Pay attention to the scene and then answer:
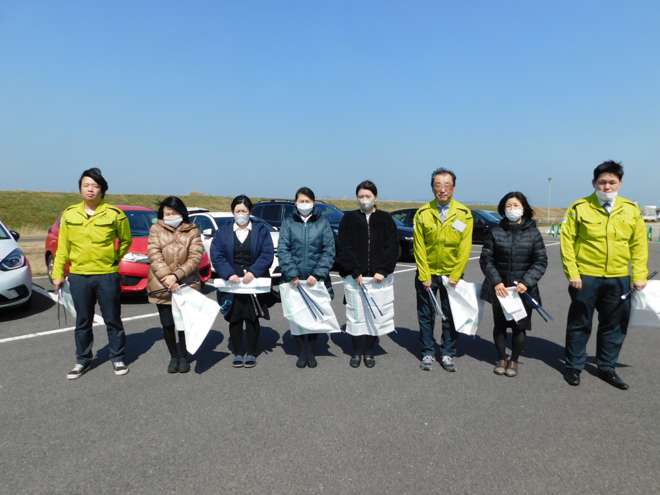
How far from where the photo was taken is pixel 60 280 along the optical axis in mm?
4375

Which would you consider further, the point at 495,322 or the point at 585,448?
the point at 495,322

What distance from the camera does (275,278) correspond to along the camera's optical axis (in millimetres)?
9859

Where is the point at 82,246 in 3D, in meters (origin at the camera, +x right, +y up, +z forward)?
(-2.36, 0.01, 4.31)

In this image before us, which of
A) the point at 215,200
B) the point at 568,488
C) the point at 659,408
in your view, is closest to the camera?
the point at 568,488

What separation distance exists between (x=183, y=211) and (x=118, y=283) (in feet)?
3.18

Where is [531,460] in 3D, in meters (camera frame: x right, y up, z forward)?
(1.30, -1.38, 2.91)

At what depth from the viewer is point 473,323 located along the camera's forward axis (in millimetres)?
4512

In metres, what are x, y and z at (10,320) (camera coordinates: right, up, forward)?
(-4.56, -1.05, 6.42)

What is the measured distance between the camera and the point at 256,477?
8.93 feet

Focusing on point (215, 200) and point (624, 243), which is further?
point (215, 200)

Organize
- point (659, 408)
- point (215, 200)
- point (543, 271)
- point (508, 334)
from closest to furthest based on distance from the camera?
point (659, 408) → point (543, 271) → point (508, 334) → point (215, 200)

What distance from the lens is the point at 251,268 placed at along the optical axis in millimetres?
4570

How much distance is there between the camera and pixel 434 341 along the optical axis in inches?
199

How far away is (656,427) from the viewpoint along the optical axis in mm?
3316

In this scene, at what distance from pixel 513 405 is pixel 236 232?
3.03 metres

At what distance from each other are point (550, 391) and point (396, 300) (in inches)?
158

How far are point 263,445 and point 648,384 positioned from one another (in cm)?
351

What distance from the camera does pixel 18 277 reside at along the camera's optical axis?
6.44m

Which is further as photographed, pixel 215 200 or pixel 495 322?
pixel 215 200

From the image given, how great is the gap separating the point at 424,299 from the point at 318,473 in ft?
7.57

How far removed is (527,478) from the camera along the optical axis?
8.93 ft

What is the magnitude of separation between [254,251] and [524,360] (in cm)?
307
